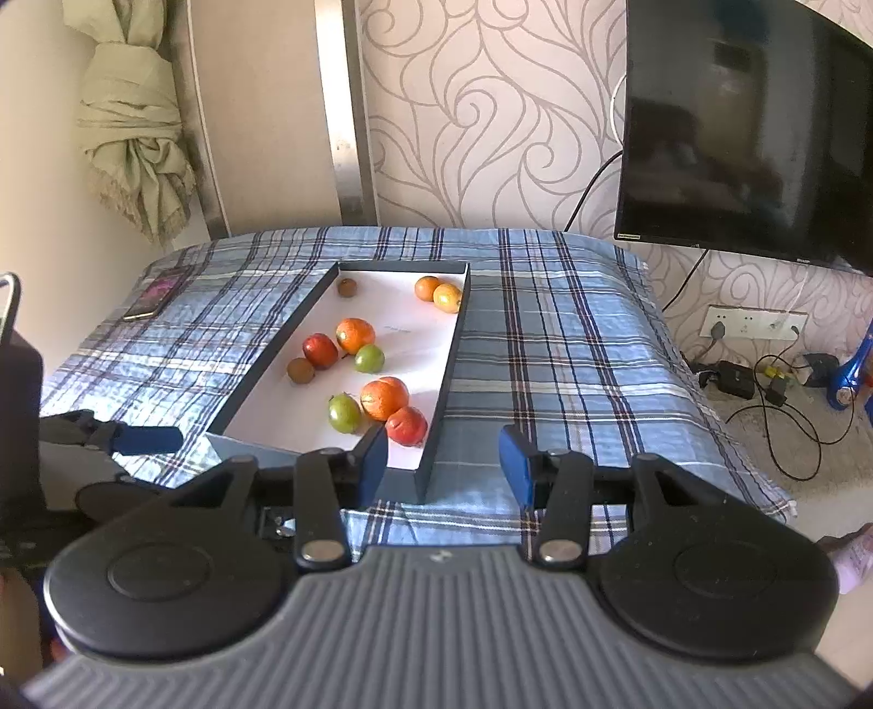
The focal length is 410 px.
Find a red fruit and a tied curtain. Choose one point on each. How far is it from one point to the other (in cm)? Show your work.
Red fruit: at (406, 427), depth ≈ 29.5 cm
Tied curtain: at (137, 141), depth ≈ 56.1 cm
Difference across the image ≈ 73.3 cm
Depth difference = 56.1 − 29.5 = 26.6 cm
Total distance = √(difference across the image² + depth difference²) = √(73.3² + 26.6²) = 78.0 cm
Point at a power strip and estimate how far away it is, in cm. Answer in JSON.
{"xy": [753, 323], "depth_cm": 78.3}
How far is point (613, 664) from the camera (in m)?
0.03
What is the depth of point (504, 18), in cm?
52.7
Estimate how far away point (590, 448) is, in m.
0.29
